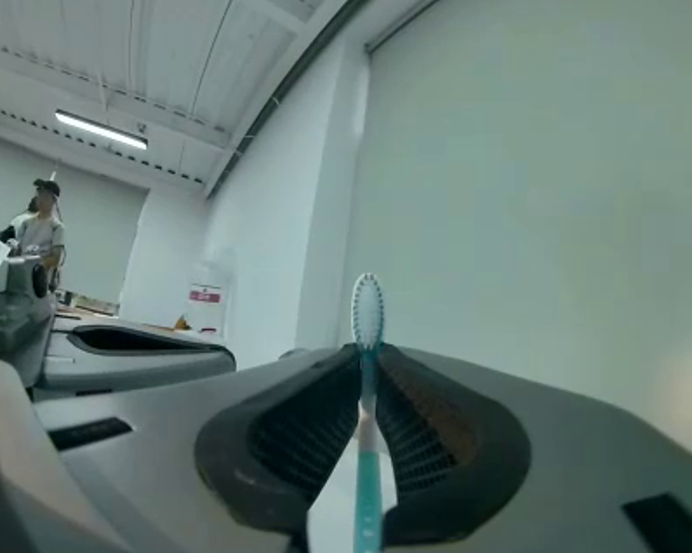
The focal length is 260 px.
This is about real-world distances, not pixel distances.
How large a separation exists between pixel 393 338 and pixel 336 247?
411 millimetres

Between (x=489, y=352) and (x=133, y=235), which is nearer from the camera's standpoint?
(x=489, y=352)

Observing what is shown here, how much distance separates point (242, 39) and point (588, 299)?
2462mm

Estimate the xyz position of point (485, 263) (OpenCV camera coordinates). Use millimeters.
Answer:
(317, -20, 554)

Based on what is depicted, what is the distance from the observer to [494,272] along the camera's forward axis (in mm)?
534

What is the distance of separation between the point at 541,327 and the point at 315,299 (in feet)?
2.26

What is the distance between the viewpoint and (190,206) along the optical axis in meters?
4.30

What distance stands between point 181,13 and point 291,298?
222.9cm

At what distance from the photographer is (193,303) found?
1660 mm

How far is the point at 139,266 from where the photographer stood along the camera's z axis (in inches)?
151.56

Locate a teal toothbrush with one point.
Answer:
[365,477]

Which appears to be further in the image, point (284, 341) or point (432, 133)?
point (284, 341)

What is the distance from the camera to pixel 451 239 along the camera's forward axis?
25.17 inches

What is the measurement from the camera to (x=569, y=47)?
1.205ft

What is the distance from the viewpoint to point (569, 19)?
13.65 inches

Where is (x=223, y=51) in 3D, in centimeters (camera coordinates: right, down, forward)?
(-105.9, -176.1, 154.9)

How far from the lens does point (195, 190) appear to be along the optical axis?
14.239 ft

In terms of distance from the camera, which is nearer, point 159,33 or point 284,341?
point 284,341
